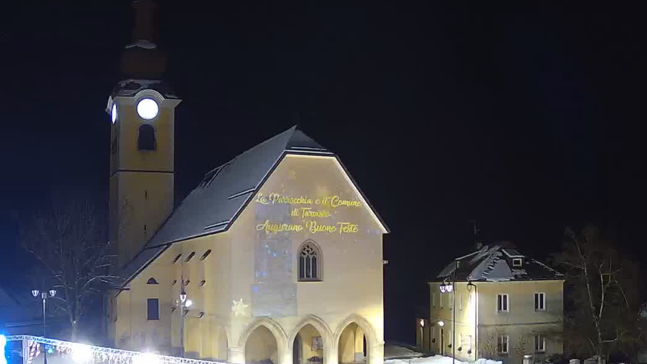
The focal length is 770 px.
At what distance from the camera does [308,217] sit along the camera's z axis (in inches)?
1479

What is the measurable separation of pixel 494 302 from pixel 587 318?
4.65 m

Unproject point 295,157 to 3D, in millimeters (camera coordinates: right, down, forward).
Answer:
(-1371, -1165, 37226)

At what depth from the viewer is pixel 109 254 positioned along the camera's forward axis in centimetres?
4969

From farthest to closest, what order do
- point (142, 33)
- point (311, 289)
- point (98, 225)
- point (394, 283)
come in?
point (394, 283) → point (98, 225) → point (142, 33) → point (311, 289)

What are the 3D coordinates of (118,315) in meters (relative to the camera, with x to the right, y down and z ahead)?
(-11.71, 7.60, 43.03)

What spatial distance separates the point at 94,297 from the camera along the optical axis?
53.7 meters

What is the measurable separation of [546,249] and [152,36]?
38972 mm

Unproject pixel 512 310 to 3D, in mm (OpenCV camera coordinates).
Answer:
(9998, 6829, 41358)

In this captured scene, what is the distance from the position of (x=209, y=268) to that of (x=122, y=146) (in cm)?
1291

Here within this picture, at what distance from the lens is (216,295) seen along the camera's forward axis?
37.6 meters

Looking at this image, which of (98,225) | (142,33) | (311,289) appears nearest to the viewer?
(311,289)

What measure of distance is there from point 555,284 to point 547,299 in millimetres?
940

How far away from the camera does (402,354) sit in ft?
143

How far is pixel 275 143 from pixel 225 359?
446 inches

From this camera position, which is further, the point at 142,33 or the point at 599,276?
the point at 142,33

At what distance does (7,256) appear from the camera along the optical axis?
2920 inches

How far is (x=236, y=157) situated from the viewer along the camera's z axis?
153 feet

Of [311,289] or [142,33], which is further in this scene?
[142,33]

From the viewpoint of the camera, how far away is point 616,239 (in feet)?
180

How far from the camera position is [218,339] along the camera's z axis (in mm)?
37667

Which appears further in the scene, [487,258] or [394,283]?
[394,283]

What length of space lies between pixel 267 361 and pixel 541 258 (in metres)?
35.0
